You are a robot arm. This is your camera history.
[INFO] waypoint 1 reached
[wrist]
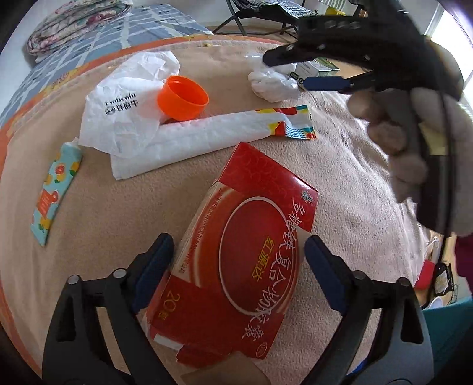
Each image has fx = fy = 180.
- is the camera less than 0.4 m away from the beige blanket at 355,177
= yes
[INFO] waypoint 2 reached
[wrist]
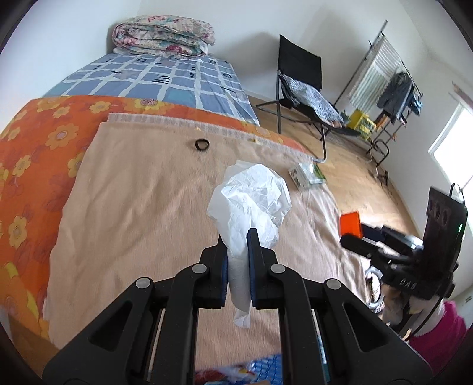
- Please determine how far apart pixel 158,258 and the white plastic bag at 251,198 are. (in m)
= 0.184
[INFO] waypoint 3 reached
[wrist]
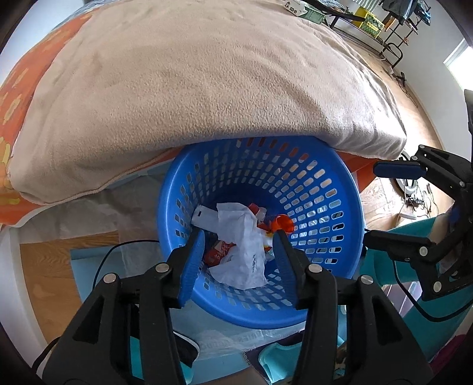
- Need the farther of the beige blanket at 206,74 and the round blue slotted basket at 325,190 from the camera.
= round blue slotted basket
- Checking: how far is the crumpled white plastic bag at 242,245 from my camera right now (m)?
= 0.275
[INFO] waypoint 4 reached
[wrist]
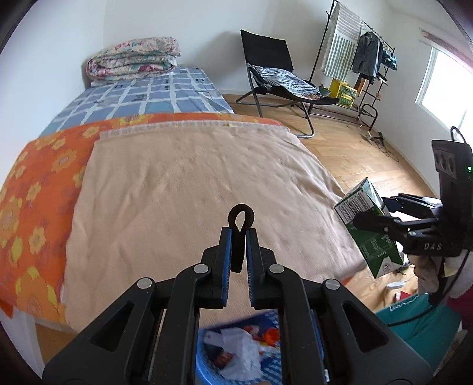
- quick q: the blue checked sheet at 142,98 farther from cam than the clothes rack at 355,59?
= no
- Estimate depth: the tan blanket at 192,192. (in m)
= 0.352
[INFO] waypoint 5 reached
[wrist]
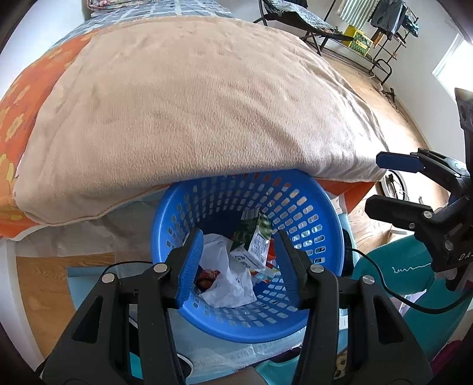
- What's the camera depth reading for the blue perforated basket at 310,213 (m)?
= 0.283
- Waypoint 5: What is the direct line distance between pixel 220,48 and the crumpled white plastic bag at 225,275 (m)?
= 0.401
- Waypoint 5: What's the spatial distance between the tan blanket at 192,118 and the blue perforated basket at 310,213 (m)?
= 0.229
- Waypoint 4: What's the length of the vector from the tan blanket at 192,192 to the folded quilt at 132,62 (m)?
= 1.287
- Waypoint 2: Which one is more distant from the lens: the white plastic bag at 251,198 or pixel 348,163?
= pixel 348,163
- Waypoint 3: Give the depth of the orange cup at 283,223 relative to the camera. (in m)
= 0.373
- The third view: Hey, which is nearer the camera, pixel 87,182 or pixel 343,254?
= pixel 87,182
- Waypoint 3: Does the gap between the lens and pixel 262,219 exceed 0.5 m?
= no
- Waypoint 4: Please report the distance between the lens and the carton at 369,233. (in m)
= 0.153
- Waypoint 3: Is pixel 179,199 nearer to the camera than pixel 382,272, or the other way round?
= pixel 179,199
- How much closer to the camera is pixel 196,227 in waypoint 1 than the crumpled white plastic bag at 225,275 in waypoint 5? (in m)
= 0.185
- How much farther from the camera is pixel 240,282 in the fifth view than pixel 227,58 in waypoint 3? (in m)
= 0.136
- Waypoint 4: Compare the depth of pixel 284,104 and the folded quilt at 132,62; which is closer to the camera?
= folded quilt at 132,62
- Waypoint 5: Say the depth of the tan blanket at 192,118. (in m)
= 0.181
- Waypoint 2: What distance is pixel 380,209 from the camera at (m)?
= 1.414
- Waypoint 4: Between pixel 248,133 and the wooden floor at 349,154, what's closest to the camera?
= pixel 248,133
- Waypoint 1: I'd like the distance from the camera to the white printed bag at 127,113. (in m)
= 0.130
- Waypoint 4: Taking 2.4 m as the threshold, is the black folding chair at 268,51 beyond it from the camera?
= no
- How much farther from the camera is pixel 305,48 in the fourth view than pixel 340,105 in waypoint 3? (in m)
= 1.379
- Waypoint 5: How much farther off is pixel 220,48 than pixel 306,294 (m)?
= 0.200
